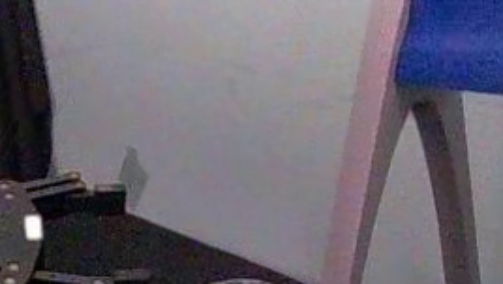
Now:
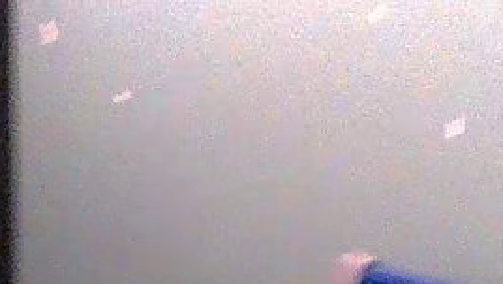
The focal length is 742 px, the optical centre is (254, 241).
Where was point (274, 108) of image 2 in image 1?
out of view
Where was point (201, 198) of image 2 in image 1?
out of view
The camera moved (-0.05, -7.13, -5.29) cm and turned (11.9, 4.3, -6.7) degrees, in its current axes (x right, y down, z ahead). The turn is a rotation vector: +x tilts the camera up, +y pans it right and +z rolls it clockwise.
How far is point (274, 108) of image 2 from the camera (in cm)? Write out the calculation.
Same point in image 1: out of view, so can't triangulate
Depth ≈ 66.0 cm
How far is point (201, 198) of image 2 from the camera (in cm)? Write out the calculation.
Same point in image 1: out of view, so can't triangulate
Depth ≈ 74.0 cm
